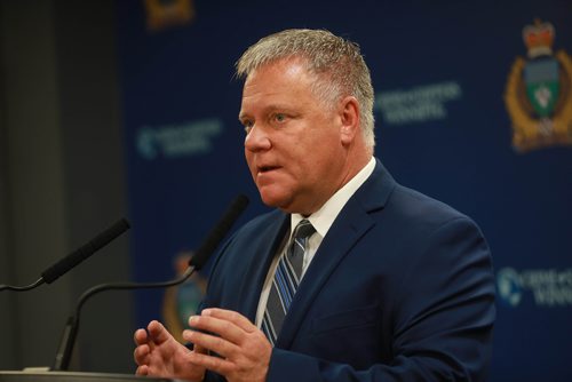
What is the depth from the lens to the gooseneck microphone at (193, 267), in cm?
427.3
